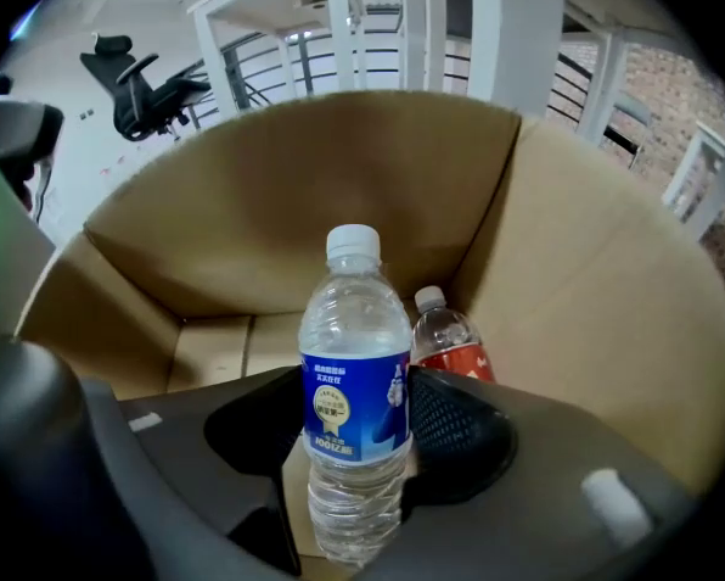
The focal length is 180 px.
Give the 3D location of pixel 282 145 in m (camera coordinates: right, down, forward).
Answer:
(-0.044, -0.081, 0.080)

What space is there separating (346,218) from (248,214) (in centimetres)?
7.2

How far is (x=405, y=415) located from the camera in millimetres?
76

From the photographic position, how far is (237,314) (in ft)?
0.74

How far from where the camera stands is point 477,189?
0.358ft

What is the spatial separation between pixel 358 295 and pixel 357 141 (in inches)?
3.30

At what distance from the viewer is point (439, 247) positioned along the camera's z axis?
15.7 centimetres

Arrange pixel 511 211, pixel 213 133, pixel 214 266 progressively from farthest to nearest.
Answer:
pixel 214 266, pixel 511 211, pixel 213 133

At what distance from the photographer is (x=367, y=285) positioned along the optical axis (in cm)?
8.7

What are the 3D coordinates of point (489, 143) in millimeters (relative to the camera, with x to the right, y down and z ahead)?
(79, -88, 79)

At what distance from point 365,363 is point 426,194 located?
0.11m

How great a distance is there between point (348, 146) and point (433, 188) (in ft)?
0.20

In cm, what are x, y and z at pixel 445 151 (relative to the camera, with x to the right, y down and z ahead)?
(5.1, -8.2, 8.8)

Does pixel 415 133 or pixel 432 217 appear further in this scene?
pixel 432 217

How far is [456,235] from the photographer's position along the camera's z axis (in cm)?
14.6

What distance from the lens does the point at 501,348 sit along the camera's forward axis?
12.8 centimetres

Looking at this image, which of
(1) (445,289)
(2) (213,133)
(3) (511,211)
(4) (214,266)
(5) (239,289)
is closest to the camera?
(2) (213,133)

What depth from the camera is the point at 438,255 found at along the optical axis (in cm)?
16.5

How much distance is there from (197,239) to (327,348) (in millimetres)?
153

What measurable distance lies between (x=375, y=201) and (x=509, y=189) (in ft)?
0.31

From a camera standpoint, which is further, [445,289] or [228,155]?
[445,289]

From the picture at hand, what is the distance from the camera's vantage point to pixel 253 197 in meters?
0.10

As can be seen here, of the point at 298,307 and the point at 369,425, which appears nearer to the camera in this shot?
the point at 369,425
